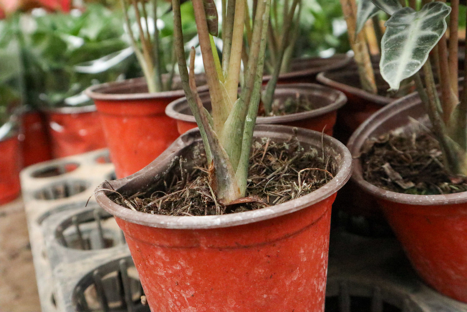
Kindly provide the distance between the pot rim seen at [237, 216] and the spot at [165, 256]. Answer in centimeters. about 5.2 centimeters
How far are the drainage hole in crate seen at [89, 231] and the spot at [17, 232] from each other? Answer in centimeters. about 22.2 centimeters
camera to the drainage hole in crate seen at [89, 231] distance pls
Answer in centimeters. about 56.4 centimeters
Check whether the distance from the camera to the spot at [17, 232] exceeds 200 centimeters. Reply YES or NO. NO
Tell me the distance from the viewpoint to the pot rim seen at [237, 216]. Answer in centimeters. about 28.8 centimeters
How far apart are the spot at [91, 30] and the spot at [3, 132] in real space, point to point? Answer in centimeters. about 19.4 centimeters
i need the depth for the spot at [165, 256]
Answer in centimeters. about 31.1 centimeters
